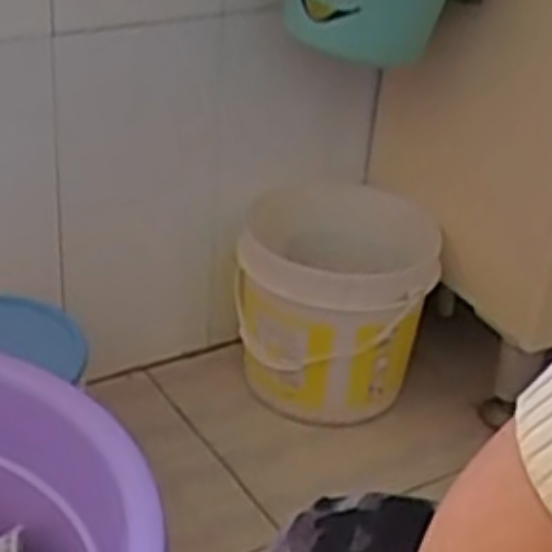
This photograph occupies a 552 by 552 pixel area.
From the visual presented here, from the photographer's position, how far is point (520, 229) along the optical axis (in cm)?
101.1

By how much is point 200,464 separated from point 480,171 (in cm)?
40.5

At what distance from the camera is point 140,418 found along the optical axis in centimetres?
116.4

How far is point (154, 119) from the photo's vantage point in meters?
1.10

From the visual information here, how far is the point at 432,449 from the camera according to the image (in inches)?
44.17

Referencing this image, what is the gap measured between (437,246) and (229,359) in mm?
290

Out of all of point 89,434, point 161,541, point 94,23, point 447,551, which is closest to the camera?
point 447,551

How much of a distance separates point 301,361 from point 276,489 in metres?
0.13

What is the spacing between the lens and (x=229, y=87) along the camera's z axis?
110.5 cm

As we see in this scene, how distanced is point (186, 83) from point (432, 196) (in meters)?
0.28

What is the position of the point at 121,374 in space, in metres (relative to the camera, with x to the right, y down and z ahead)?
(-0.176, 0.113, 1.223)

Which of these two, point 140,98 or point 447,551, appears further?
point 140,98

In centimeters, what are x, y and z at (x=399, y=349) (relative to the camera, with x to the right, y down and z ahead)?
(12.7, 7.6, 111.6)

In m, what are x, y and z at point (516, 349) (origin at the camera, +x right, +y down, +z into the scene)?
(0.244, 0.075, 1.104)

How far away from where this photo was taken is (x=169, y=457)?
3.625 feet

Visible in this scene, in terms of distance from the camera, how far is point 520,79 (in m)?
0.95

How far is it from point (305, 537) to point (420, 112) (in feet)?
2.56

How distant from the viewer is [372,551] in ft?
1.17

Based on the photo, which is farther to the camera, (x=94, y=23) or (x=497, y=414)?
(x=497, y=414)

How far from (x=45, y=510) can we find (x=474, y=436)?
24.89 inches

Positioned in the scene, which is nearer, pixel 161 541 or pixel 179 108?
pixel 161 541

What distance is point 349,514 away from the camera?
0.37 m

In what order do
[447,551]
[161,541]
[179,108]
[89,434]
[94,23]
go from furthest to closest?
[179,108]
[94,23]
[89,434]
[161,541]
[447,551]
